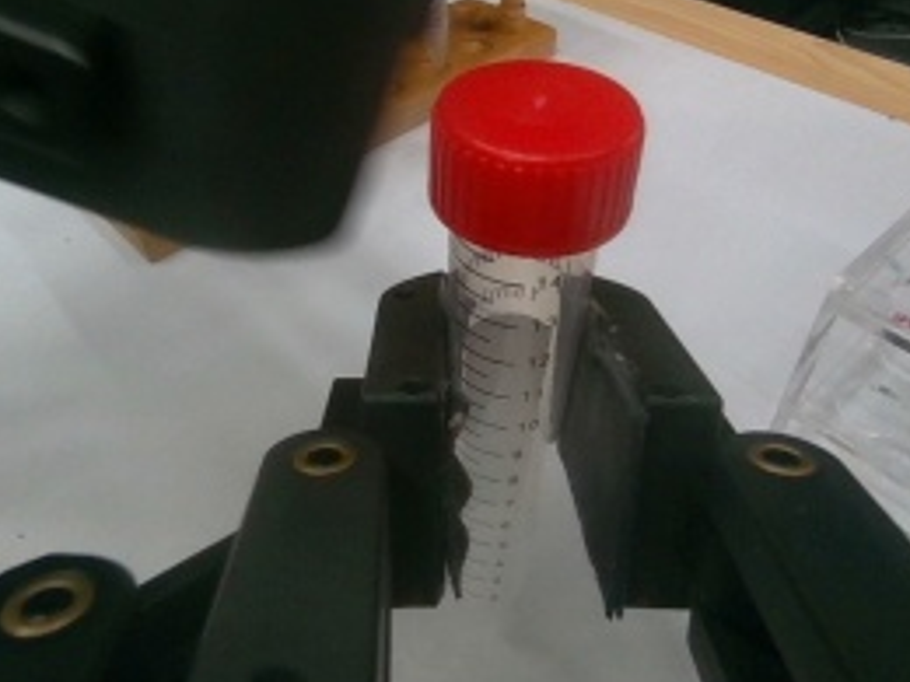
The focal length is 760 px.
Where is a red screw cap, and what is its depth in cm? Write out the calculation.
Position in the image: (540, 120)
Edge pixels: (432, 159), (638, 159)
Apparent size = 638 - 432 = 206 px
Actual size ≈ 1.7 cm
Depth = focal length * actual size / apparent size = 760 * 1.7 / 206 = 6.3 cm
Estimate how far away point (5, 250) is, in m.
0.311
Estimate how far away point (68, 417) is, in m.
0.246
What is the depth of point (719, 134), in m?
0.345
